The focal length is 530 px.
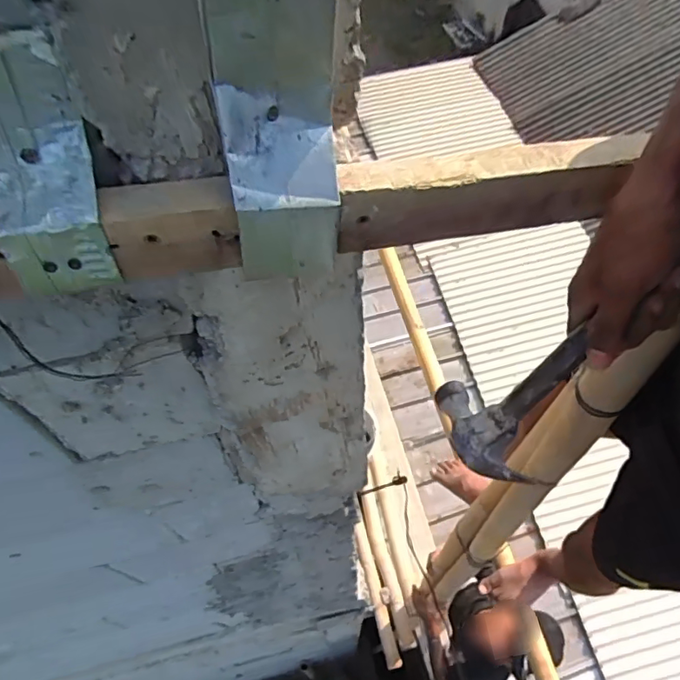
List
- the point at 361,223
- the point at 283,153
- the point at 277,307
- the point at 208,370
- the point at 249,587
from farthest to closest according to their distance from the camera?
the point at 249,587 > the point at 208,370 > the point at 277,307 > the point at 361,223 > the point at 283,153

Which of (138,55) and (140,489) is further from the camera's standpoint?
(140,489)

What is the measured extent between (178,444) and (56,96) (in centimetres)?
45.3

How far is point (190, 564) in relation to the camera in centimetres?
112.4

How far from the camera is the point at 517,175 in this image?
0.385 m

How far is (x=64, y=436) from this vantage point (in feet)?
2.017

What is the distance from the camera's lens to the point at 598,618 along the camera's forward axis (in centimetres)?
115.5

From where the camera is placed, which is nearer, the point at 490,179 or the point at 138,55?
the point at 138,55

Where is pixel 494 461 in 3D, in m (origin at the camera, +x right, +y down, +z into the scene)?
(0.122, 0.096, 0.399)

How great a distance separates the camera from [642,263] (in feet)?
1.076

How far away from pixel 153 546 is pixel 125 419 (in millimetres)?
474

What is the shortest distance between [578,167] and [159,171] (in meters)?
0.296

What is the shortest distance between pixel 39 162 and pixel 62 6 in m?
0.094

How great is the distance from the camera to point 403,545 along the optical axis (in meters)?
2.033

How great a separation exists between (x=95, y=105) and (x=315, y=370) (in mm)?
331

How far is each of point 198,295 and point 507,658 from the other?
1.418 m

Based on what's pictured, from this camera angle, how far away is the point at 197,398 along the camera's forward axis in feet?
2.009

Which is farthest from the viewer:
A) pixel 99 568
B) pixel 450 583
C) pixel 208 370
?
pixel 450 583

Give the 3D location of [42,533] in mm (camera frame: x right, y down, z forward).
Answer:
(-442, 295, 821)

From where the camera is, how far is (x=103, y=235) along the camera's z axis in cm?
35.3

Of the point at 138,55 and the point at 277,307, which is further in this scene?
the point at 277,307

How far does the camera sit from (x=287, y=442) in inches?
27.98

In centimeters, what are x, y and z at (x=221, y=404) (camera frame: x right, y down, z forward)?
(-12.7, 7.4, 59.3)
